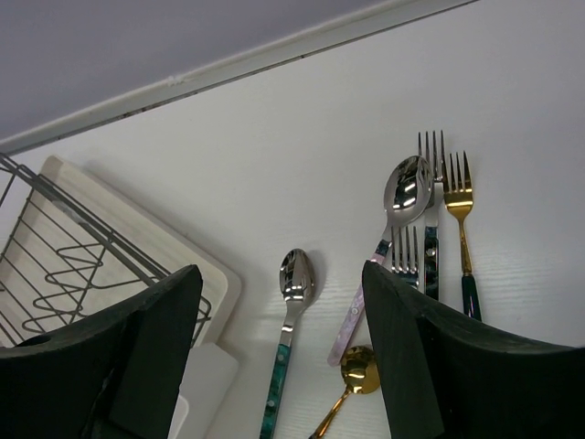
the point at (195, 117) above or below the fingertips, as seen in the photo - above
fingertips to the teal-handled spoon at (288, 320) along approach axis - 8 centimeters
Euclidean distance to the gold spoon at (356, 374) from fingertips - 20 centimeters
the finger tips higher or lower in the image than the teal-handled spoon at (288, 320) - higher
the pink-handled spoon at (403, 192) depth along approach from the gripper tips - 14 centimeters
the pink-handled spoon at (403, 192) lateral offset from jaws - right by 10 centimeters
